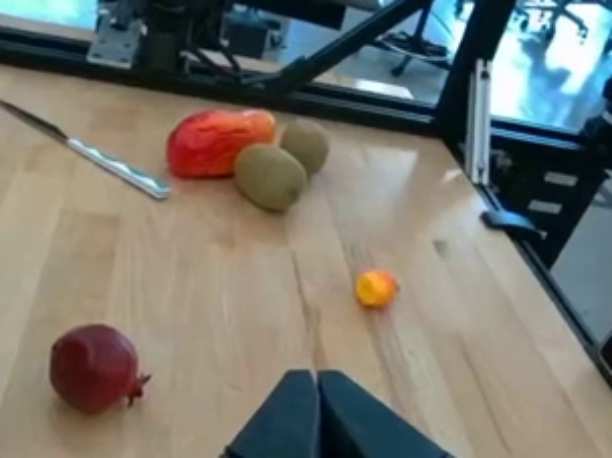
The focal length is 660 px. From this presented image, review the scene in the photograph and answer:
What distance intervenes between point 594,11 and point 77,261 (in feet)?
17.468

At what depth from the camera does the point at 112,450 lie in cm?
33.9

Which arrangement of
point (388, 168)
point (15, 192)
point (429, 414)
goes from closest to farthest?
point (429, 414) → point (15, 192) → point (388, 168)

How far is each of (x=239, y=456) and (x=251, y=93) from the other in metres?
0.753

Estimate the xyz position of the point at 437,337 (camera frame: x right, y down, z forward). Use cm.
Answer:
(9.8, 8.3, 49.9)

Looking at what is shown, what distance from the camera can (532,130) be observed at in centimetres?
91.9

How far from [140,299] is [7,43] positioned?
0.450 m

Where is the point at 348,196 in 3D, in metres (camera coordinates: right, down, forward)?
(0.040, -0.031, 0.659)

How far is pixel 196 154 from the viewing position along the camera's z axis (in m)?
0.595

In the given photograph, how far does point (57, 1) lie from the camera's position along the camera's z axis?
3.271 metres

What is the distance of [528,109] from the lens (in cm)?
340.1

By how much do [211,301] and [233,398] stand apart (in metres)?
0.092

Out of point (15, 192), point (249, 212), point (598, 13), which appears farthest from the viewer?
point (598, 13)

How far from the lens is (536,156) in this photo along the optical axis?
2.936 feet

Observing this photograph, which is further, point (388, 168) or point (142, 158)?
point (388, 168)

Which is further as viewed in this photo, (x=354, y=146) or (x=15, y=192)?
(x=354, y=146)

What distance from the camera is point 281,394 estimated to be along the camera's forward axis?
0.304ft

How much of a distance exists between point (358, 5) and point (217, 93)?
450mm

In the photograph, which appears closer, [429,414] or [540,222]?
[429,414]

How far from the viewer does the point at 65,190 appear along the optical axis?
540 millimetres

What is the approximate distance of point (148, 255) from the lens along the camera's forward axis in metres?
0.495

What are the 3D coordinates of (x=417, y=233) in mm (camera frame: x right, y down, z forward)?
(103, 5, 633)

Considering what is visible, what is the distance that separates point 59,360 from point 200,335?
11.1cm
